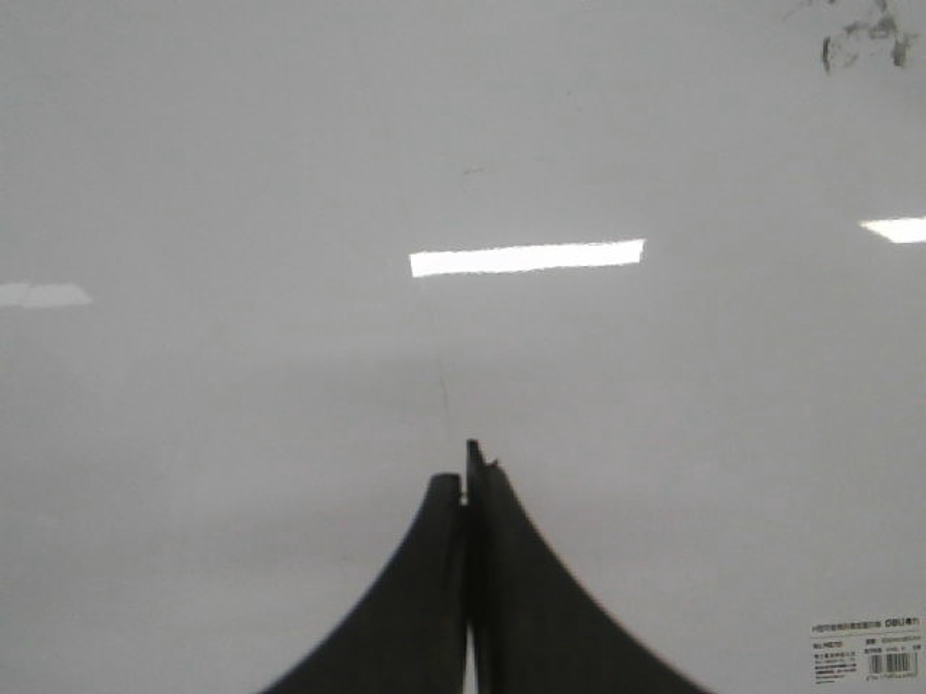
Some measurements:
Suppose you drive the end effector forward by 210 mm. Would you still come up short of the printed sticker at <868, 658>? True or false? false
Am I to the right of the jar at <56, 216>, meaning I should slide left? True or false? I can't answer that: there isn't a jar in the photo.
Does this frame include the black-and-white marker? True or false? false
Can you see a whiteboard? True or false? true
